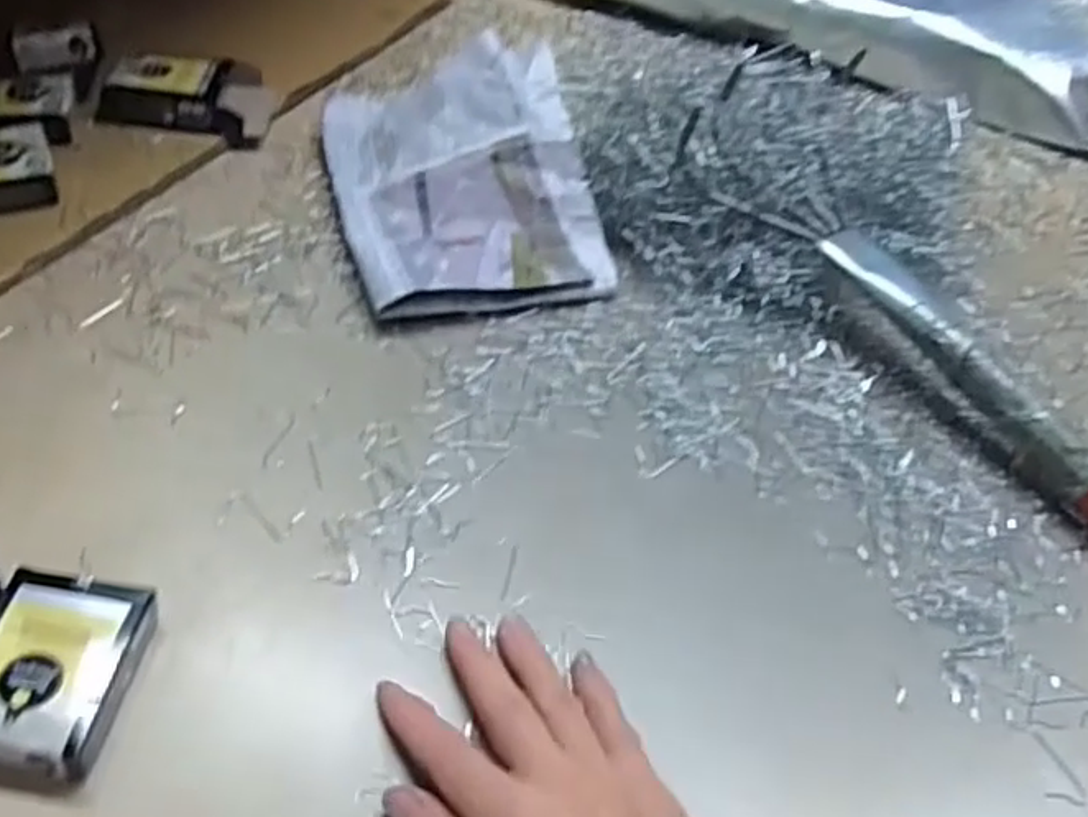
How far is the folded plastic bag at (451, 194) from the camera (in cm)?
57.3
